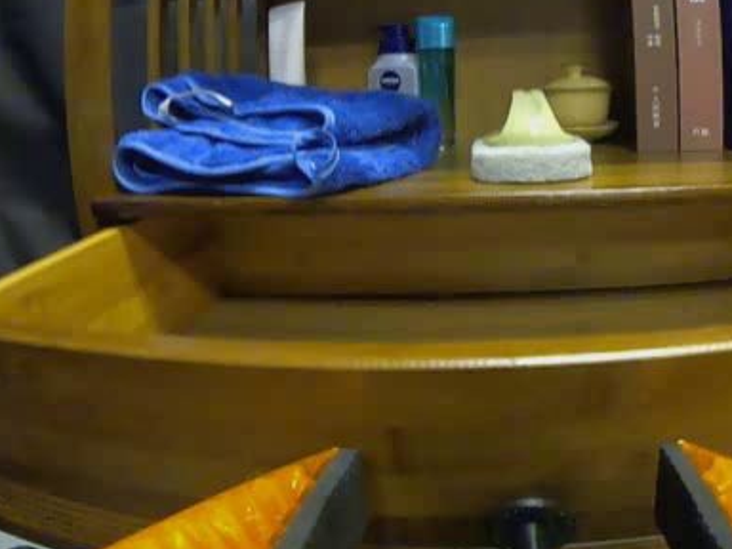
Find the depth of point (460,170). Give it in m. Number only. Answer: 0.421
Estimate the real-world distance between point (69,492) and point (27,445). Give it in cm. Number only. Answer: 2.5
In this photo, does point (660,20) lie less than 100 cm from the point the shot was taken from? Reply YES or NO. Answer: YES
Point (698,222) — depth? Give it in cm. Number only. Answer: 38.3
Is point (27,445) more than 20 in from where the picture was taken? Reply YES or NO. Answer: NO
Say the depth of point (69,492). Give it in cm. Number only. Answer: 20.7
